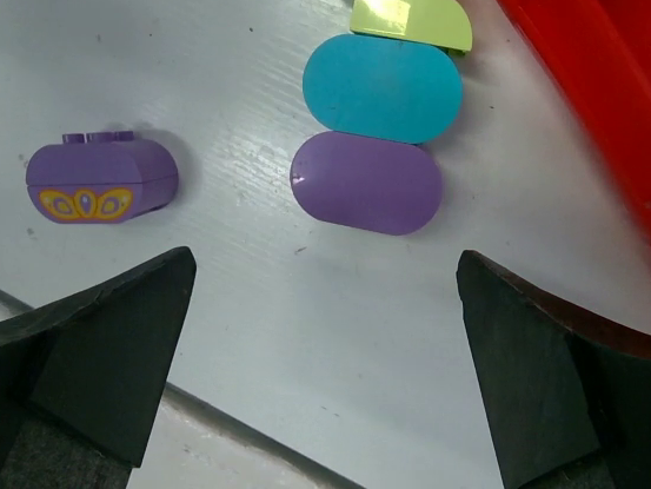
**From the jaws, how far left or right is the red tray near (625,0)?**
right by 11.9cm

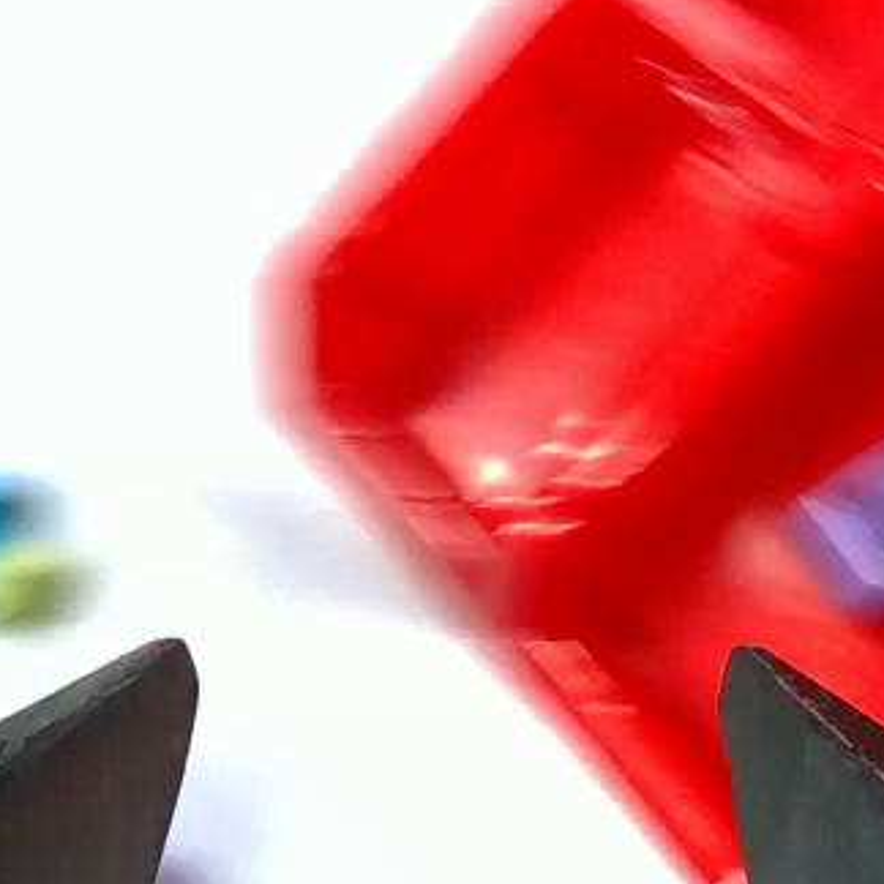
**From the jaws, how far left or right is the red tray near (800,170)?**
right by 9.1cm

